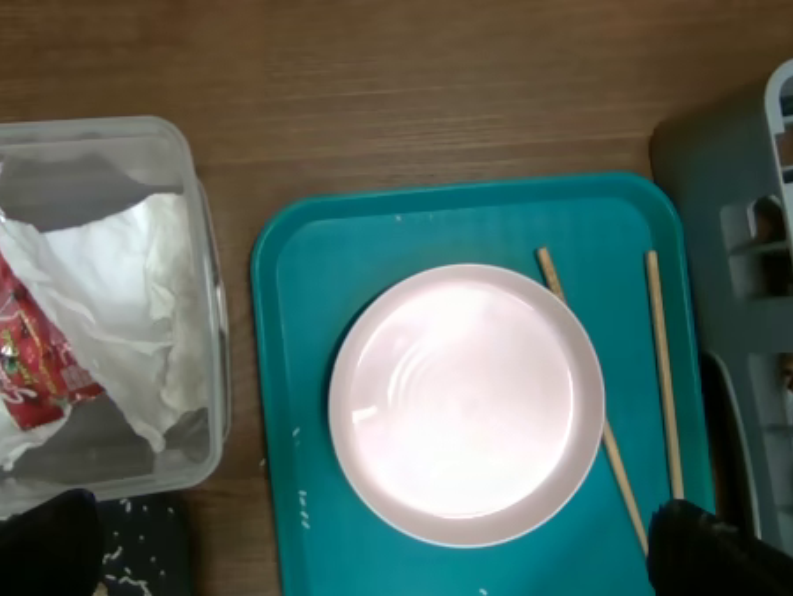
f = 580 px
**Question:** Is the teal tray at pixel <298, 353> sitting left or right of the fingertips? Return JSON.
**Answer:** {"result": "left"}

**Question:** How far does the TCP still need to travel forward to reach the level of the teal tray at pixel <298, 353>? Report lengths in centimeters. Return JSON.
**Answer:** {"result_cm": 26.6}

